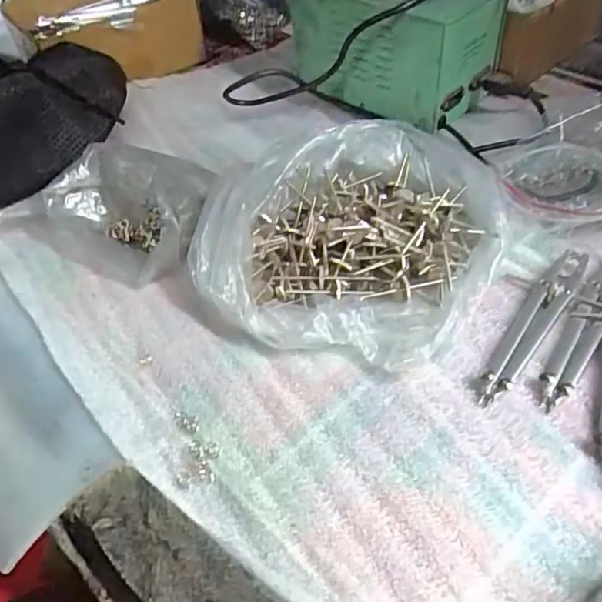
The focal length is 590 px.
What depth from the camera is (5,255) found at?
41.5 centimetres

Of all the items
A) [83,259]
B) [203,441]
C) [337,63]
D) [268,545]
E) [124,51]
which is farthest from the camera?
[124,51]

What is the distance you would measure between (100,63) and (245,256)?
0.263 m

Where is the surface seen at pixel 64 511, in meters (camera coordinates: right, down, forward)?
(-0.114, 0.102, 0.284)

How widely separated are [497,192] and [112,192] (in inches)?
10.81

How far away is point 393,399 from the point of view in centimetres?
31.4

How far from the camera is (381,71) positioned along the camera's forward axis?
1.544 feet

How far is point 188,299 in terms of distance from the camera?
37.0cm

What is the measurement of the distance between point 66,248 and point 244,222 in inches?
5.80

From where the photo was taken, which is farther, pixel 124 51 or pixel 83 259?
pixel 124 51

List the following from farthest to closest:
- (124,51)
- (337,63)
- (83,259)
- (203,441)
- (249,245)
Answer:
(124,51) → (337,63) → (83,259) → (249,245) → (203,441)

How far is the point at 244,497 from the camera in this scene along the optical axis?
11.23 inches

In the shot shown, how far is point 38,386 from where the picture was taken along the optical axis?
0.332m

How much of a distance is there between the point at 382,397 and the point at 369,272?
0.081 m

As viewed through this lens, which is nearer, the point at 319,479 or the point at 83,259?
the point at 319,479

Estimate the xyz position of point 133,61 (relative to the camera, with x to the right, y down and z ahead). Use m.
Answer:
(-0.161, -0.231, 0.566)

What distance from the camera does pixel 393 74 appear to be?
46.5 centimetres

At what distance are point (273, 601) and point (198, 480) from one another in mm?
73

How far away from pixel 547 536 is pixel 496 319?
12.9 centimetres

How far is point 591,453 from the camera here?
28.7 cm

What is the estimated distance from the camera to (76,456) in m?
0.300

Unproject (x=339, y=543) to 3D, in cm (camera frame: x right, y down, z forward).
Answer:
(1.7, 11.0, 26.7)
